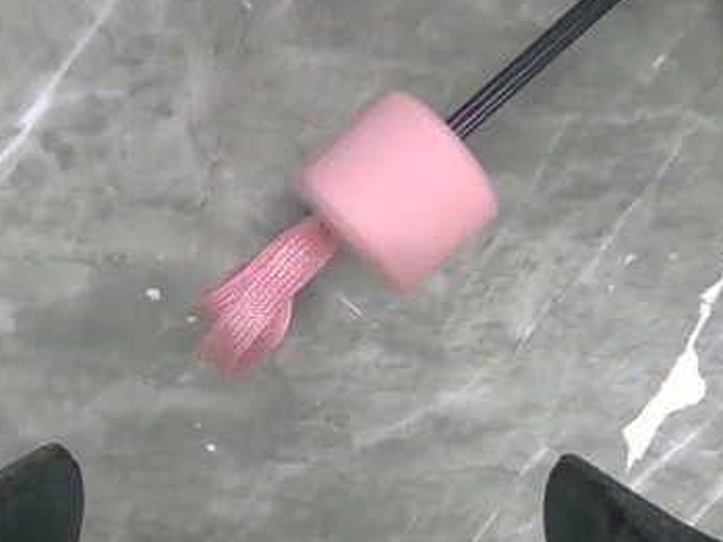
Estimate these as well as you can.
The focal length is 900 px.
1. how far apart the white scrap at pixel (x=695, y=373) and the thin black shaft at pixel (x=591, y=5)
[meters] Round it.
0.11 metres
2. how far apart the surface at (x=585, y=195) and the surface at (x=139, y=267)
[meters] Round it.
0.11 metres
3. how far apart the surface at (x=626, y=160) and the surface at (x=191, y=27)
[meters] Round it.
0.11 metres
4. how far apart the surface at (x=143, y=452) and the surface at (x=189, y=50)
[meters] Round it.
0.10 metres
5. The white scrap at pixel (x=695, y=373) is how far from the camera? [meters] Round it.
0.26 metres
